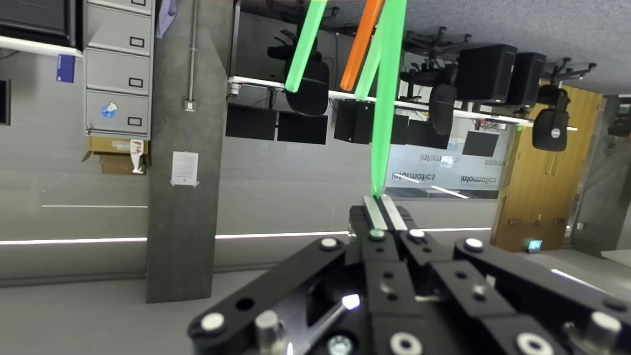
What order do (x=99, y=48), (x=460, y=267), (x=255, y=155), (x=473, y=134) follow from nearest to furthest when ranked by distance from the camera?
1. (x=460, y=267)
2. (x=99, y=48)
3. (x=255, y=155)
4. (x=473, y=134)

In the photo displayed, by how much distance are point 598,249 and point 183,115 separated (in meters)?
6.288

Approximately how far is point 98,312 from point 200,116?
1838 millimetres

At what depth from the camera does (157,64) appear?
2.646 meters

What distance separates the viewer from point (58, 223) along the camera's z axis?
9.818ft

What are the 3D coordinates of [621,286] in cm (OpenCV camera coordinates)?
(387.5, 136.8, 421.3)

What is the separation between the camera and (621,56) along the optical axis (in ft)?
10.444

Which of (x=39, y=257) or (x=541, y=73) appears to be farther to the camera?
(x=541, y=73)

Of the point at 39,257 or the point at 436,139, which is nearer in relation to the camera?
the point at 39,257

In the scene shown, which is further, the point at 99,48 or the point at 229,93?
the point at 229,93

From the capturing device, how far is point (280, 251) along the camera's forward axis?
3.952m

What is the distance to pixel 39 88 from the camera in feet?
8.872

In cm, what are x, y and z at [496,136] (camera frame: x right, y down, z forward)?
(253.3, -55.4, 459.3)

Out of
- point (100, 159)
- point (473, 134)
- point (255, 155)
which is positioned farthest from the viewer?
point (473, 134)

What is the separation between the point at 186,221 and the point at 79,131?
1166 mm

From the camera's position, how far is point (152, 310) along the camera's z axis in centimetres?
290.6

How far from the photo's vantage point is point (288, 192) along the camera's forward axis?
3791 millimetres

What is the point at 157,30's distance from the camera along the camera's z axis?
257.2 centimetres

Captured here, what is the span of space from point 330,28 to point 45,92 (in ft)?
8.525

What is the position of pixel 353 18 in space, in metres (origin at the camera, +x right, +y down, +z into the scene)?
(0.405, -1.481, 3.160)

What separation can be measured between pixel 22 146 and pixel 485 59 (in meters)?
4.254

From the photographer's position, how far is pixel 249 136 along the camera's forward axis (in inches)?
129.54

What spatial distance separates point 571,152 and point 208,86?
5.287 meters
